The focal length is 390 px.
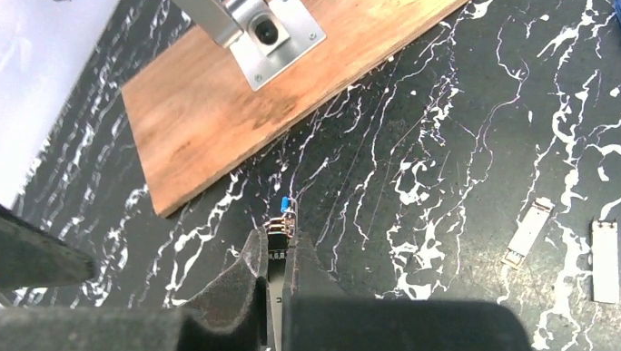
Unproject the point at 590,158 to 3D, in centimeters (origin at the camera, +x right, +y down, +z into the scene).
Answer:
(21.2, -1.3, 30.0)

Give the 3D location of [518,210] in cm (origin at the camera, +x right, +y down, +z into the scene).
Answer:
(16.3, 2.8, 30.8)

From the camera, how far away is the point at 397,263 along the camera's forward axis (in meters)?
0.332

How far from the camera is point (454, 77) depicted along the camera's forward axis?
36.7 cm

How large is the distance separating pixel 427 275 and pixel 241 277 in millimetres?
258

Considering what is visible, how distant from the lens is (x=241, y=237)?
40.4cm

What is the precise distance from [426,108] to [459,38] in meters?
0.076

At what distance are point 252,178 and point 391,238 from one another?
0.540 ft

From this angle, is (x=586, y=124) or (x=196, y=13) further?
(x=196, y=13)

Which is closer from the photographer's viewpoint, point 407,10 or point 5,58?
point 407,10

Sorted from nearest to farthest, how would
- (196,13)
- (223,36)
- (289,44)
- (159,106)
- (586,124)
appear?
(586,124)
(196,13)
(223,36)
(289,44)
(159,106)

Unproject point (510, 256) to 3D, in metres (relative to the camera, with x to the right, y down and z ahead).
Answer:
(0.151, 0.061, 0.296)

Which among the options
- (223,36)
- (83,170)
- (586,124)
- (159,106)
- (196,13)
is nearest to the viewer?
(586,124)

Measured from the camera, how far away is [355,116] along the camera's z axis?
39.7 cm

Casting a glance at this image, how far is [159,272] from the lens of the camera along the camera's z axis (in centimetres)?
43.4

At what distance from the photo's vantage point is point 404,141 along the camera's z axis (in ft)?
1.202

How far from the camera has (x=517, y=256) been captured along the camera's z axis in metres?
0.293

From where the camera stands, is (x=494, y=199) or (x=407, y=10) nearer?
(x=494, y=199)

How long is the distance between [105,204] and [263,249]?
46.5 cm

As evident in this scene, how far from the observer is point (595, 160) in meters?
0.298

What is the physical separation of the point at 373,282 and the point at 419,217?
6.9cm

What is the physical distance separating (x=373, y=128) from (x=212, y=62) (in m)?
0.230

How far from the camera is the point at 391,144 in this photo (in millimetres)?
371
